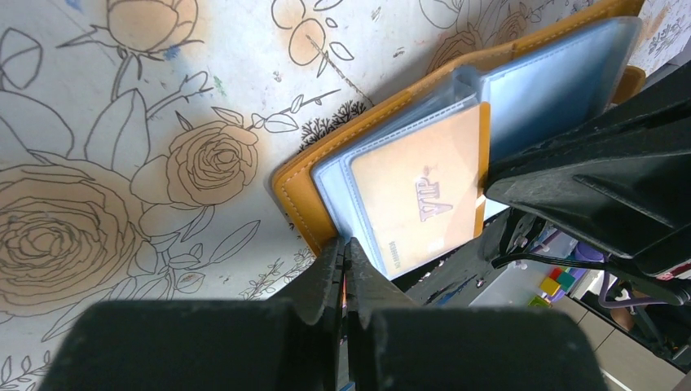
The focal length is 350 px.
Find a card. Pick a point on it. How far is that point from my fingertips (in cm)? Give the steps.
Where the fingertips would meet: pixel (342, 243), depth ≈ 14.9 cm
Card: pixel (418, 175), depth ≈ 13.5 cm
Forward = object depth − fingertip depth = 13.5 − 14.9 = -1.4 cm
Right of the fingertips ≈ 3.0 cm
Down from the fingertips ≈ -2.8 cm
Straight-line distance = √(forward² + right² + down²) = √((-1.4)² + 3.0² + (-2.8)²) = 4.3 cm
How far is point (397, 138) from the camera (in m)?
0.119
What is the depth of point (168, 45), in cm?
7.5
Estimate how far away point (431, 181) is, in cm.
14.0
